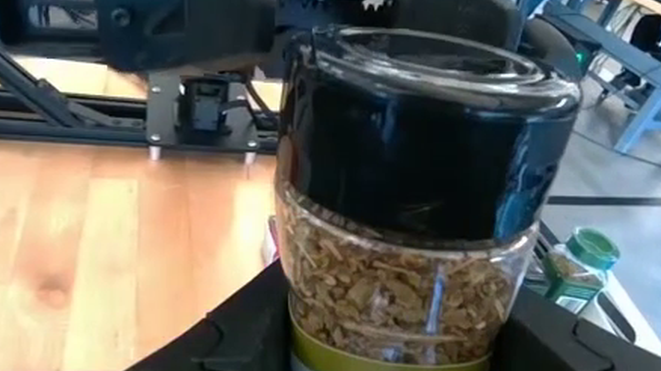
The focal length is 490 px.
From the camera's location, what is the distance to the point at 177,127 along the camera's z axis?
22.12 inches

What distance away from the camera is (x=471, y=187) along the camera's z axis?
0.205 feet

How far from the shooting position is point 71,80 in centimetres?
62.3

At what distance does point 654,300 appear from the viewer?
6.515ft

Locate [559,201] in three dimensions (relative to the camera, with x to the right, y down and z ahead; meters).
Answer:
(1.149, 0.079, 2.444)

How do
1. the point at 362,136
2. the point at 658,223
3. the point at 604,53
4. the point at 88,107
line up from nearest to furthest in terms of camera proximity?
the point at 362,136 < the point at 88,107 < the point at 658,223 < the point at 604,53

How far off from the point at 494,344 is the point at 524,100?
0.042 metres

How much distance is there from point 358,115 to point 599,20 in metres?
4.105

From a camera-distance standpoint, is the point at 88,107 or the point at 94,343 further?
the point at 88,107

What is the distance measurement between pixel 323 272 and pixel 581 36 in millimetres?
3762

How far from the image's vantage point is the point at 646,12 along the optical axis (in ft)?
10.381

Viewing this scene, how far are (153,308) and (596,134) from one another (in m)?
3.505

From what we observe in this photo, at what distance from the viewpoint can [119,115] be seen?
577mm

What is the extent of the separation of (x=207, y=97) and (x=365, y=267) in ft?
1.665

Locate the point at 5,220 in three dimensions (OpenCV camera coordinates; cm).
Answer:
(-28.4, 3.1, 42.7)

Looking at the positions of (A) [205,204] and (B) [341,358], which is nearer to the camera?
(B) [341,358]

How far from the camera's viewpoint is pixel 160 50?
14.4cm

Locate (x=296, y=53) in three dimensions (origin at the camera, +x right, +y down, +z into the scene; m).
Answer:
(-0.005, -0.019, 0.069)

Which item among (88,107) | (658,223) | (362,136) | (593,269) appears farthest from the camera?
(658,223)

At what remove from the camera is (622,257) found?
7.155 feet

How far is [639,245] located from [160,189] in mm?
2447

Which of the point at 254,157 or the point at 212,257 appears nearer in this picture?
the point at 212,257

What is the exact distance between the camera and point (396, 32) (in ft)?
0.289
